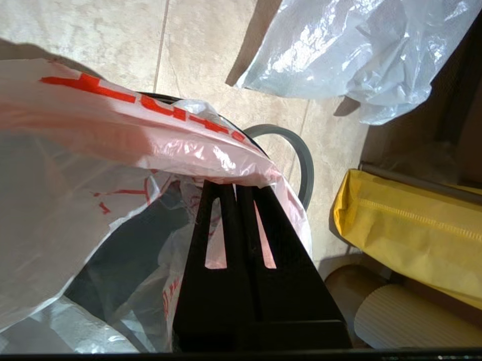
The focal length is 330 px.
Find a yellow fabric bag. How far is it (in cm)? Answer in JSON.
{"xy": [450, 242], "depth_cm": 55.5}
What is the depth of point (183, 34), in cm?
43.5
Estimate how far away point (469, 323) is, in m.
0.645
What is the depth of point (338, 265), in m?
0.822
